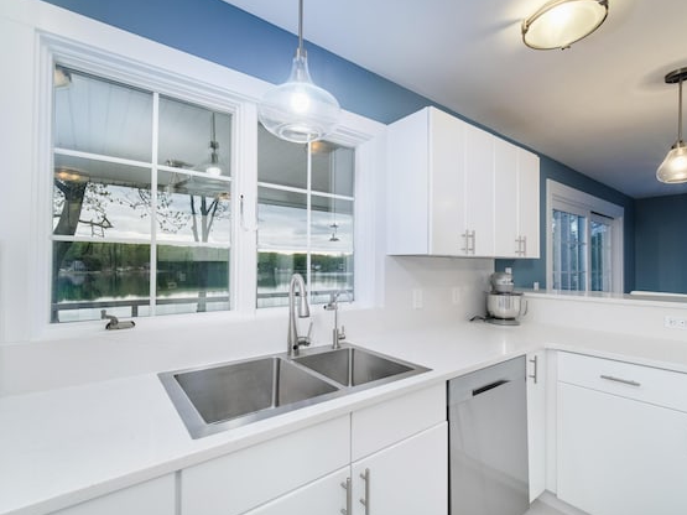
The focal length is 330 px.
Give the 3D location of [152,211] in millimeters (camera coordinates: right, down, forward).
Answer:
(-779, -190, 1339)

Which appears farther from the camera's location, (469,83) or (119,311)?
(469,83)

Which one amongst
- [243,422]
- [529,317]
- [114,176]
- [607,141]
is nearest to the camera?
[243,422]

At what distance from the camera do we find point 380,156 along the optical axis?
1952 millimetres

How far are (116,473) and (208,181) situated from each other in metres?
1.14

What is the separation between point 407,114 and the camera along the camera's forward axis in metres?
2.15

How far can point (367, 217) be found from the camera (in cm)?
195

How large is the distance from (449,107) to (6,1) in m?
2.31

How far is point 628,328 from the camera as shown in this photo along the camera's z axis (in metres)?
1.94

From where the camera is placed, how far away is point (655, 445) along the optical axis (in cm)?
142

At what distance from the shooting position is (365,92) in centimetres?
193

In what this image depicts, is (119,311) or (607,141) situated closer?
(119,311)

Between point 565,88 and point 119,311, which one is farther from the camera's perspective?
point 565,88

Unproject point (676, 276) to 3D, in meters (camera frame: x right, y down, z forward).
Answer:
(5.27, 0.30, 5.09)

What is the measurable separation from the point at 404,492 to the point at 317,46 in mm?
2057

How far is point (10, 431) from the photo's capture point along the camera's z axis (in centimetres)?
82

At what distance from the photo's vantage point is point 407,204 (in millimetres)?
1831

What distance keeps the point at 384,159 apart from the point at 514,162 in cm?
92

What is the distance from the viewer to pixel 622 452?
1.51 m

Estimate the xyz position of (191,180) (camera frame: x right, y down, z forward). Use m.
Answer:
(-0.67, -0.34, 1.43)

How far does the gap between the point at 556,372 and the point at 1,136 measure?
8.18ft

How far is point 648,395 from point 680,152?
1.68 m

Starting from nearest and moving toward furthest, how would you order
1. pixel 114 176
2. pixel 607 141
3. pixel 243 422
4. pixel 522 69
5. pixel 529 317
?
pixel 243 422 → pixel 114 176 → pixel 522 69 → pixel 529 317 → pixel 607 141
